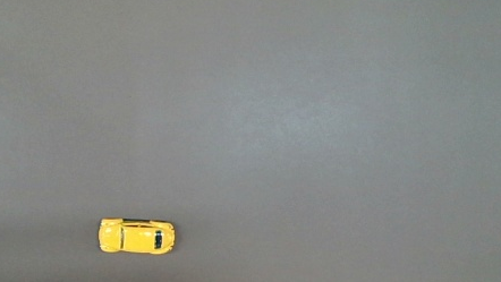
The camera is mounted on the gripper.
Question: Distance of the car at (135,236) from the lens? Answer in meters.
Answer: 0.597 m

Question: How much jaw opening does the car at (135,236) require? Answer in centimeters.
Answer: 4.5 cm

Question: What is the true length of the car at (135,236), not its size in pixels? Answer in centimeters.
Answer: 10.5 cm

